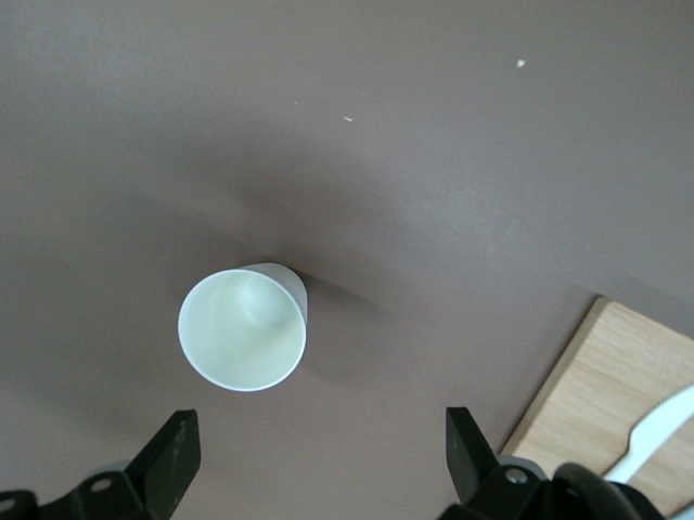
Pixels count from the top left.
Q: Estimate how far the cup sits to the left or right of the gripper tips. Use inches. Round it.
A: left: 3
